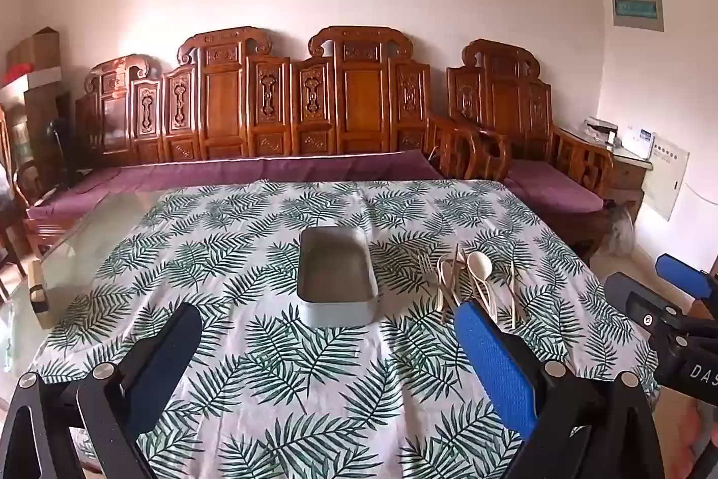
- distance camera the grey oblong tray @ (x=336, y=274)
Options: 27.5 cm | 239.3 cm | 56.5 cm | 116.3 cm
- 56.5 cm
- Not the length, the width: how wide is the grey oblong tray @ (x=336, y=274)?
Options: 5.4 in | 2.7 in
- 5.4 in
